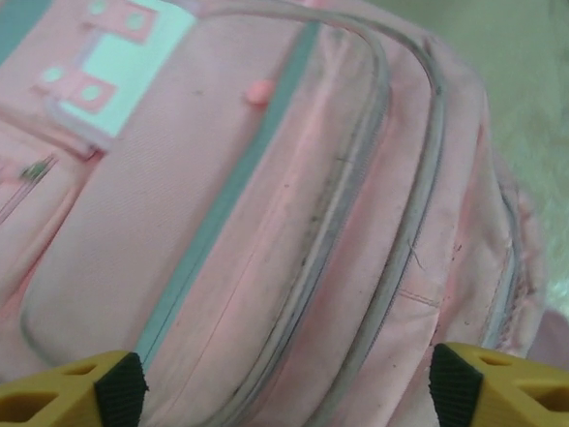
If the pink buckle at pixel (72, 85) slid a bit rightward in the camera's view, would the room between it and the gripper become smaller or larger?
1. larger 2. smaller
2.

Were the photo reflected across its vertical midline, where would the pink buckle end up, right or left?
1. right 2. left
1.

